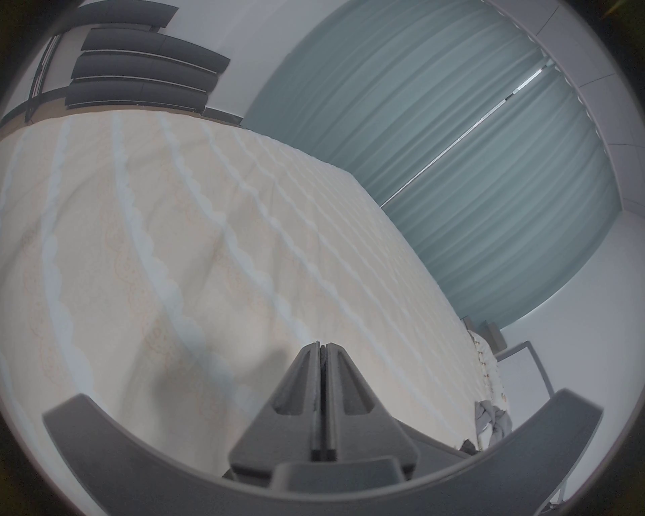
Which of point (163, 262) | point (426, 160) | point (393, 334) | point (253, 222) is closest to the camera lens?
point (163, 262)

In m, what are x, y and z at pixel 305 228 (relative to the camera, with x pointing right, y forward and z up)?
(-0.024, 0.267, 0.045)

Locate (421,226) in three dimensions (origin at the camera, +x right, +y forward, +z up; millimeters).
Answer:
(752, 1195, 239)

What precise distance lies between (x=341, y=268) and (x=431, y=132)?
132.9cm

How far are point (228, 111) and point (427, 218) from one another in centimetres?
204.2

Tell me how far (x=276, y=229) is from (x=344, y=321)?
0.470 ft

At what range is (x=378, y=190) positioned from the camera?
1.24 metres

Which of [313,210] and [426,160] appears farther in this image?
[426,160]

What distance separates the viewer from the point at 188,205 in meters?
0.14

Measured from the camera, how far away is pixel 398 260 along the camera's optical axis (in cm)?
55.3

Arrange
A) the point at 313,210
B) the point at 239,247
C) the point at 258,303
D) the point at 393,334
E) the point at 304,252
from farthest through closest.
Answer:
the point at 313,210
the point at 393,334
the point at 304,252
the point at 239,247
the point at 258,303

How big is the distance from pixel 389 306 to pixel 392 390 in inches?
6.12

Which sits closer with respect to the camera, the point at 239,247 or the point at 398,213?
the point at 239,247

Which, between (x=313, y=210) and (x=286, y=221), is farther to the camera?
(x=313, y=210)

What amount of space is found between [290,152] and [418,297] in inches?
22.96

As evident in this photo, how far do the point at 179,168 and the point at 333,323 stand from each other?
10.15 inches

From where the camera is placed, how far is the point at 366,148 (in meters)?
1.15

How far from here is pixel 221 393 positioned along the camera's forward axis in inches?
3.27

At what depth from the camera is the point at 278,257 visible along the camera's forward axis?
0.19 m

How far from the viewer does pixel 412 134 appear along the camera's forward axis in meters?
0.98

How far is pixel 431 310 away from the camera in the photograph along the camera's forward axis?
509mm

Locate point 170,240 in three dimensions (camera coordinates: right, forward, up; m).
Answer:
(-0.124, 0.115, 0.015)

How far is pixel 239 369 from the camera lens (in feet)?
0.33
